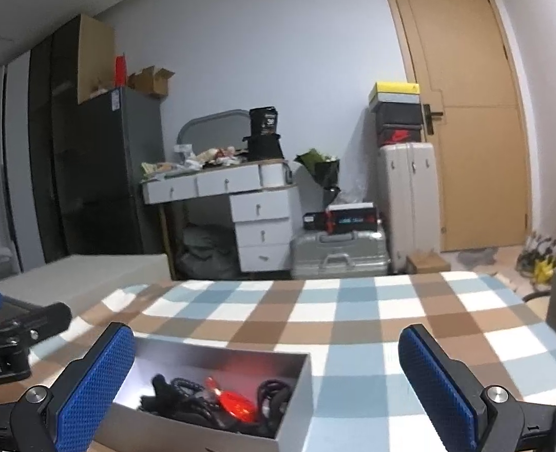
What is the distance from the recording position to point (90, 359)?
0.253ft

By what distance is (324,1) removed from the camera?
1888mm

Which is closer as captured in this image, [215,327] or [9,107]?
[215,327]

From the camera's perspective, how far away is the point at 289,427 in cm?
16.2

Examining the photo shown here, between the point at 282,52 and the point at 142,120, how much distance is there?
1.117m

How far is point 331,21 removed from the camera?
6.269ft

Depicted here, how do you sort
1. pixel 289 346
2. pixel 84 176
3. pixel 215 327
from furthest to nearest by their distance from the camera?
pixel 84 176, pixel 215 327, pixel 289 346

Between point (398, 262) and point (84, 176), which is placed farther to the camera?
point (84, 176)

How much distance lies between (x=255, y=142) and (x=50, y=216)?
1955 millimetres

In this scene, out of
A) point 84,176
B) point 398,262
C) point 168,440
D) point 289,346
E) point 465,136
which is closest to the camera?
point 168,440

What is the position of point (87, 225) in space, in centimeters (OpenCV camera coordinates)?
(-145.7, -1.0, 210.8)

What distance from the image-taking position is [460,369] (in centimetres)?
7.4

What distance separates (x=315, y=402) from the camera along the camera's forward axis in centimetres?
25.1

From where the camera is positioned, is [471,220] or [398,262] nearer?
[398,262]

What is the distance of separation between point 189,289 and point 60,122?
236.2cm

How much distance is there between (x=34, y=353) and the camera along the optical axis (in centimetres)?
33.6

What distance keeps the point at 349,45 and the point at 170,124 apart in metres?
1.478

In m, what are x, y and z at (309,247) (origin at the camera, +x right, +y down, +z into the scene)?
(0.150, 0.104, 1.513)

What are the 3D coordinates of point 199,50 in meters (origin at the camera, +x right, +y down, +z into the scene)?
(-0.603, -1.376, 2.153)

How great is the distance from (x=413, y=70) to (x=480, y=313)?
2.038 m

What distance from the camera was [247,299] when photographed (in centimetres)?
52.8

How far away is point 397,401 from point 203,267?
1.866 meters

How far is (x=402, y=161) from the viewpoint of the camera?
1.521m
